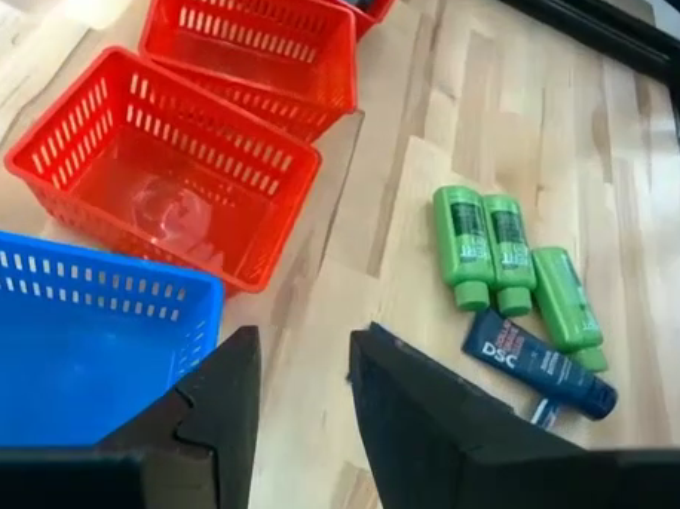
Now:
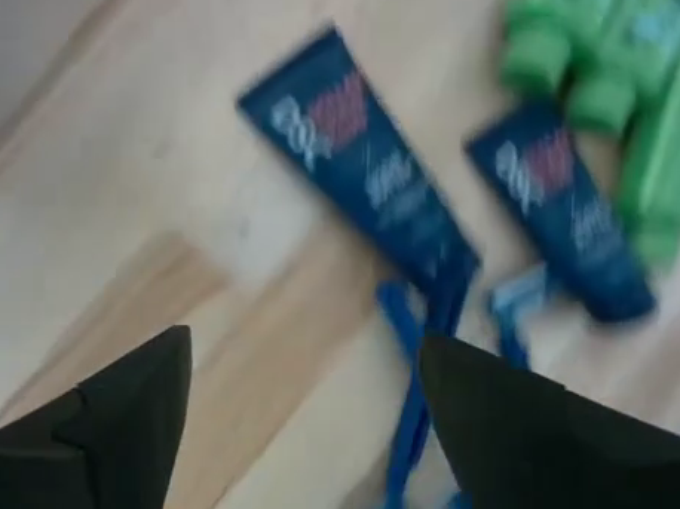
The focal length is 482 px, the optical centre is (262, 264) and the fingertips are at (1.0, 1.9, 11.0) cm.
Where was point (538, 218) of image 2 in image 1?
[519, 366]
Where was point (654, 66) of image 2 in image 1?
[526, 273]
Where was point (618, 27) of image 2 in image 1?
[498, 264]
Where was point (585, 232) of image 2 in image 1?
[549, 363]
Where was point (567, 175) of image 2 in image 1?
[521, 340]
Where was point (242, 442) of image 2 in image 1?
out of view
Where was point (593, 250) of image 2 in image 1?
[560, 373]
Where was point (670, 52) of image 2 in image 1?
[528, 263]
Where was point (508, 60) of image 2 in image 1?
[459, 300]
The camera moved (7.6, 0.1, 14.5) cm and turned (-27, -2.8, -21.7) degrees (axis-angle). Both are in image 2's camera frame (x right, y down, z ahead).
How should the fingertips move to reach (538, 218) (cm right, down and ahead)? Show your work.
In image 1: (519, 366)
Lens distortion: small, but the point shifts too little to triangulate reliably
Estimated depth ≈ 19.4 cm
Right of the camera = (x − centre x) × depth / focal length = (538 − 262) × 19.4 / 482 = 11.1 cm
Down from the camera = (y − centre y) × depth / focal length = (218 − 264) × 19.4 / 482 = -1.9 cm
Offset = (right, down, depth) − fingertips = (11.1, -1.9, 19.4) − (1.0, 1.9, 11.0) = (10.1, -3.8, 8.4) cm
Between the fingers? no
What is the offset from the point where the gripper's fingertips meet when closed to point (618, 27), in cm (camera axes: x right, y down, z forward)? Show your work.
In image 1: (498, 264)
Lens distortion: small
Corrected for the turn = (498, 264) rotated by (27, 2.8, 21.7) degrees = (573, 130)
Shift in y = 130 − 27 = 103 px
Pixels from centre = 130 − 264 = -134 px
Depth = (focal length × move down − pixels from centre × move ahead) / shift = (482 × 0.1 − (-134) × 14.5) / 103 = (48.2 − (-1943)) / 103 = 1991.2 / 103 = 19.3 cm
Right of the camera ≈ 14.4 cm
Down from the camera ≈ -9.6 cm
Offset = (right, down, depth) − fingertips = (14.4, -9.6, 19.3) − (1.0, 1.9, 11.0) = (13.4, -11.5, 8.3) cm
Between the fingers? no
